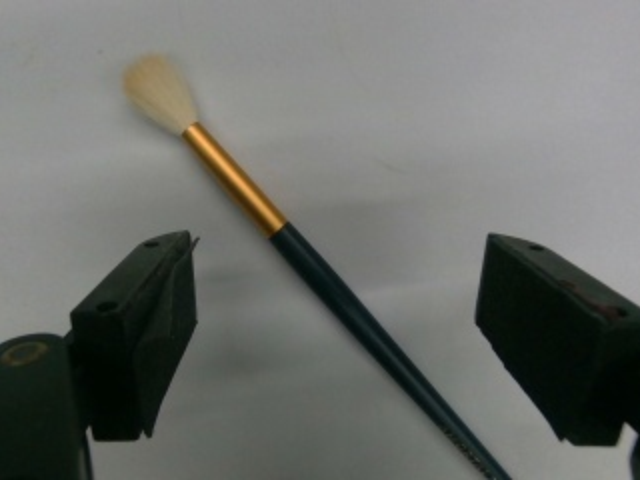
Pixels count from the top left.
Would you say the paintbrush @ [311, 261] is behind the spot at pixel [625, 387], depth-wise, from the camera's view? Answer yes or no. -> Yes
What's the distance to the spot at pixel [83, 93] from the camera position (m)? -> 0.114 m
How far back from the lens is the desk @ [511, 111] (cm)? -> 13.0 cm
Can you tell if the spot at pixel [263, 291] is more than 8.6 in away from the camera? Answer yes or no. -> No
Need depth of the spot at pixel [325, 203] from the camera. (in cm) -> 12.4 cm
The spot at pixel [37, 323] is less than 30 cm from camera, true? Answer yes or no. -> Yes
